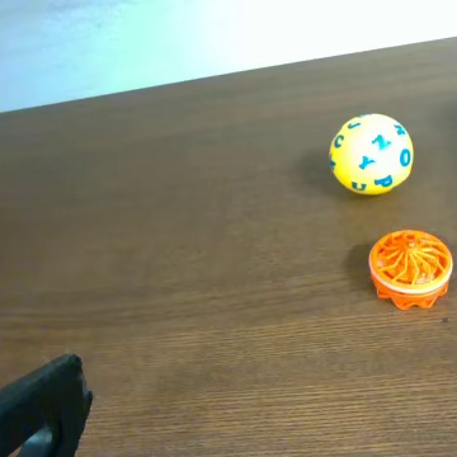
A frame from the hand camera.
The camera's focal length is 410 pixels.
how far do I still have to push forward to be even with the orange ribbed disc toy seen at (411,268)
148 millimeters

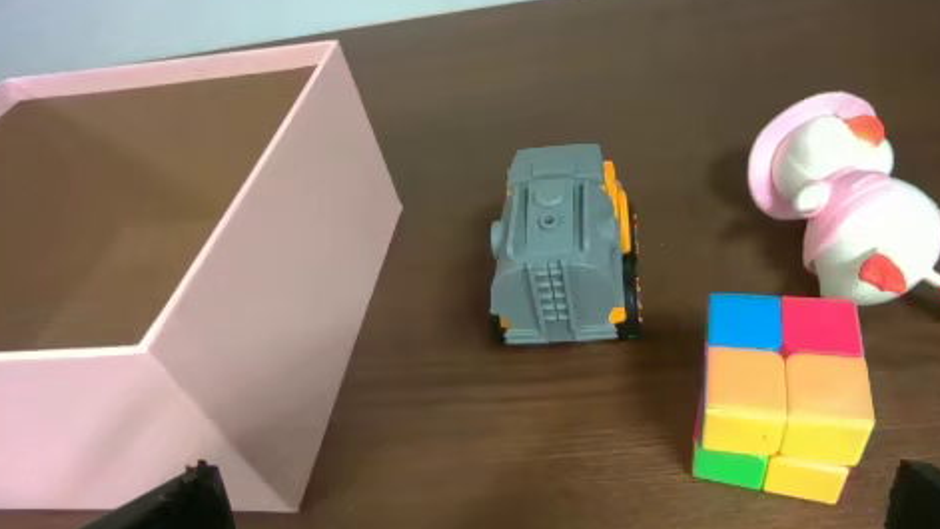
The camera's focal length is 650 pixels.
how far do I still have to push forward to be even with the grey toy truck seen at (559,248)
145 millimeters

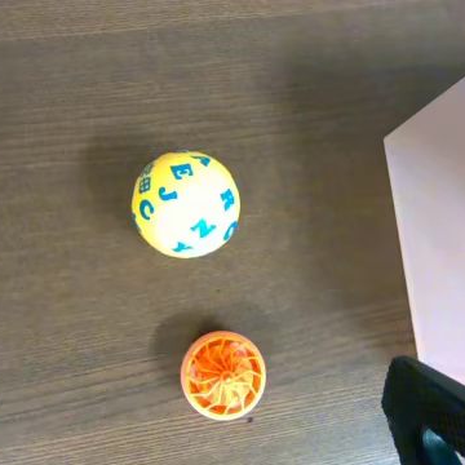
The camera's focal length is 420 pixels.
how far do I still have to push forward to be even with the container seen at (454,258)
146 millimeters

